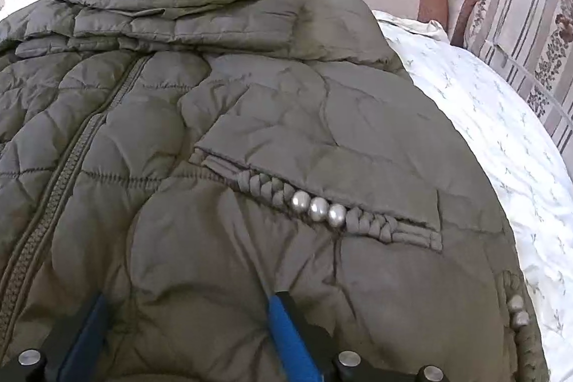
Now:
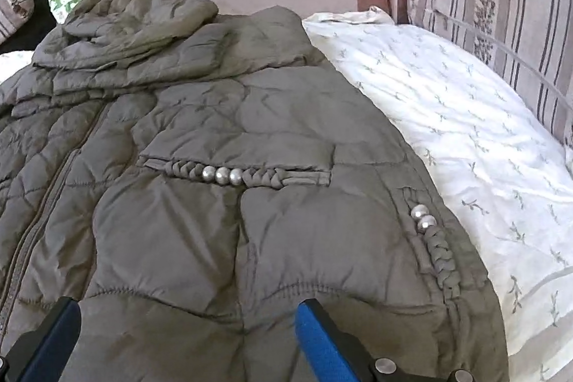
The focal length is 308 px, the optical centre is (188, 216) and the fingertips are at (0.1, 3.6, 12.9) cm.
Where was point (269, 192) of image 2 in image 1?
[379, 251]
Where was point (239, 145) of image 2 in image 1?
[336, 167]
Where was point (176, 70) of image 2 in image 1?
[242, 37]
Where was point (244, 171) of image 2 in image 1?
[348, 210]
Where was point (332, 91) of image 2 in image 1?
[429, 116]
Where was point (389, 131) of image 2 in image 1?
[488, 188]
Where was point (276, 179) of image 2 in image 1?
[387, 231]
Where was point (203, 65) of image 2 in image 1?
[279, 39]
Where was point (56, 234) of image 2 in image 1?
[68, 259]
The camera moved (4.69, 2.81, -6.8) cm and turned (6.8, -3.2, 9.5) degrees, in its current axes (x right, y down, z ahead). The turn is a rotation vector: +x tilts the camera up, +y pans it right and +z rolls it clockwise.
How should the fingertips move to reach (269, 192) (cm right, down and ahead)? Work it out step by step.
In image 1: (379, 251)
Lens distortion: too large to triangulate
Depth ≈ 18.0 cm
Right of the camera ≈ 4.9 cm
Down from the camera ≈ -1.4 cm
From the fingertips = (right, down, depth) - fingertips = (4.9, -1.4, 18.0) - (0.1, 3.6, 12.9) = (4.8, -5.0, 5.1) cm
Would closing now pinch that exact spot? no
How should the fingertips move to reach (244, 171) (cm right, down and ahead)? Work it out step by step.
In image 1: (348, 210)
Lens distortion: too large to triangulate
Depth ≈ 19.6 cm
Right of the camera = (x - centre x) * depth / focal length = (244 - 188) * 19.6 / 308 = 3.6 cm
Down from the camera = (y - centre y) * depth / focal length = (171 - 216) * 19.6 / 308 = -2.9 cm
From the fingertips = (right, down, depth) - fingertips = (3.6, -2.9, 19.6) - (0.1, 3.6, 12.9) = (3.5, -6.5, 6.7) cm
Would closing now pinch that exact spot? no
